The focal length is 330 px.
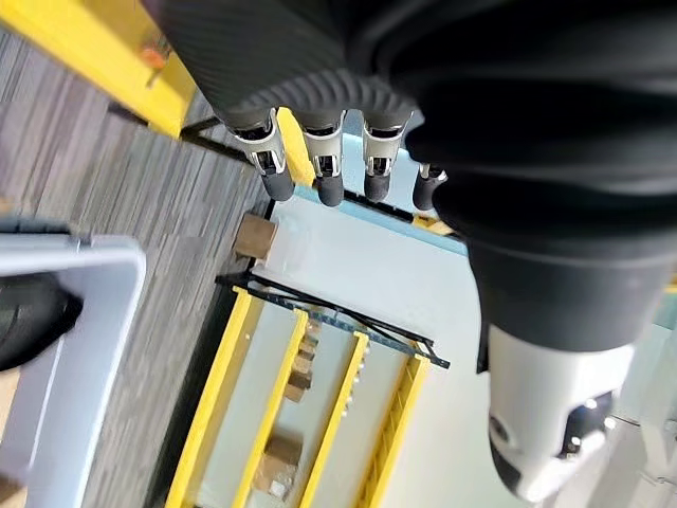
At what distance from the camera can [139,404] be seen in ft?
4.11

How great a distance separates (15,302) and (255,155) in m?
0.34

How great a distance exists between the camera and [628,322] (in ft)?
0.17

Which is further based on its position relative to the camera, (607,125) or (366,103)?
(366,103)

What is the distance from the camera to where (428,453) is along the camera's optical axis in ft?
5.63

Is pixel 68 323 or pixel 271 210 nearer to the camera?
pixel 68 323

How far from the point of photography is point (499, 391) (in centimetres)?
7.0

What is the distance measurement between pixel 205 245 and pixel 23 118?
0.75 meters

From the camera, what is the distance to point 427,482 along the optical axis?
5.647ft

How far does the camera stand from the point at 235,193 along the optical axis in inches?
53.11

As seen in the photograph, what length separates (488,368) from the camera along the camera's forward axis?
7.4 centimetres

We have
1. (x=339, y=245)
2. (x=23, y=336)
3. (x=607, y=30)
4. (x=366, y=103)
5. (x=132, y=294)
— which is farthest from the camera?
(x=339, y=245)

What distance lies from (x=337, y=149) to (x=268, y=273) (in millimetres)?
1605

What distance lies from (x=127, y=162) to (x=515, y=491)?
95.5cm

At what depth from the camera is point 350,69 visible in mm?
68

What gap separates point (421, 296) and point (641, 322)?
1.68m

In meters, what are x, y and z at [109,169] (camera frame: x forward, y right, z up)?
(0.749, -0.533, 0.233)

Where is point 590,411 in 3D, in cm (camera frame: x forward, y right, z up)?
(6.1, 4.5, -2.5)

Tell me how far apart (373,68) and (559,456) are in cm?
8.2

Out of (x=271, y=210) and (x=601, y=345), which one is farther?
(x=271, y=210)

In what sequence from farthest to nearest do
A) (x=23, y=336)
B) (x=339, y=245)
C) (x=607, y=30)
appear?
(x=339, y=245) > (x=23, y=336) > (x=607, y=30)

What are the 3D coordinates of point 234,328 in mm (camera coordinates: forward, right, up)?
(1527, -514, -256)

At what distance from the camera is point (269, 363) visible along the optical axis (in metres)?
1.77
